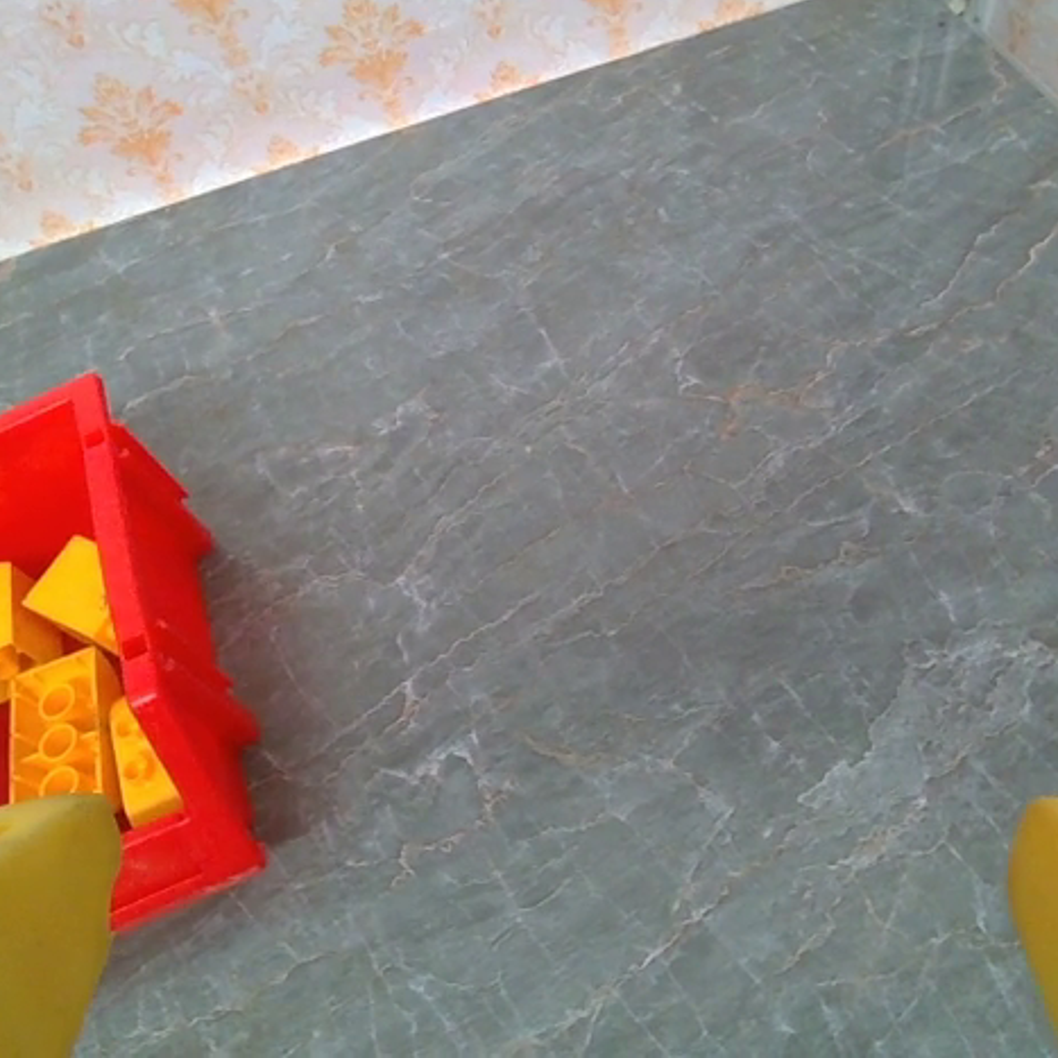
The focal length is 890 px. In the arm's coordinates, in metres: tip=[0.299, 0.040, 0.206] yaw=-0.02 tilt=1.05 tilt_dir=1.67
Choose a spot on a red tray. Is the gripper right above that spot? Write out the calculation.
Red tray: at (48, 470)
Going straight down, the gripper lands at: (702, 997)
Offset right in the picture: about -0.225 m
Offset up in the picture: about 0.172 m
Picture right, in the arm's axes = (cos(yaw), sin(yaw)) = (cos(-0.02), sin(-0.02)) = (1.000, -0.020)
Picture up, in the arm's axes = (-sin(yaw), cos(yaw)) = (0.020, 1.000)
Move = offset right * picture right + offset up * picture up = -0.225 * (1.000, -0.020) + 0.172 * (0.020, 1.000) = (-0.222, 0.176) m
Goal = tip + move = (0.299, 0.040) + (-0.222, 0.176) = (0.077, 0.216) m
Length of the move = sqrt((-0.222)^2 + 0.176^2) = 0.283 m
Lined up (within 0.02 m)? 0.283 >= 0.02, so no
